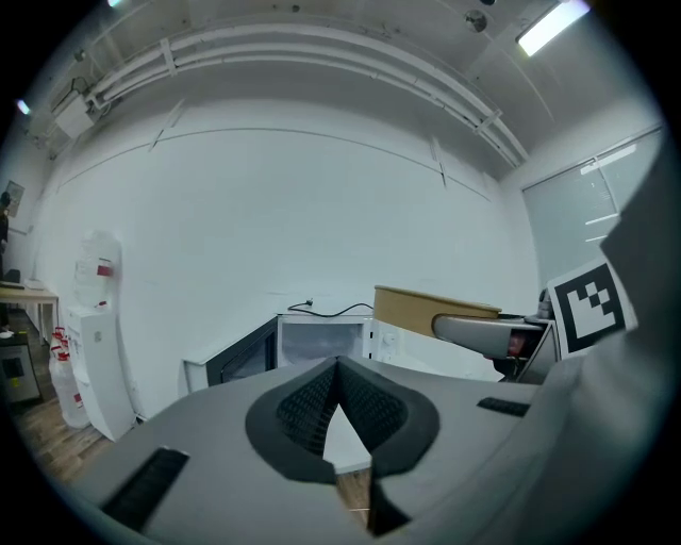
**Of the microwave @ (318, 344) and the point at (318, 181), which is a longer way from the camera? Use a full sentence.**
Between the microwave @ (318, 344) and the point at (318, 181), the more distant from the lens is the point at (318, 181).

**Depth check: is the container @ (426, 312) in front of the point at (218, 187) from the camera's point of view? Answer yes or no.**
yes

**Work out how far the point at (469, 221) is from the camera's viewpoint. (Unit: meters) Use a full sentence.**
The z-distance from the camera to the point at (469, 221) is 1.303 meters.

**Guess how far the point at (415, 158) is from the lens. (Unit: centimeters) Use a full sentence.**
The point at (415, 158) appears at a camera distance of 122.5 centimeters.

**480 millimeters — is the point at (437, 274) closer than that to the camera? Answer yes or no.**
no

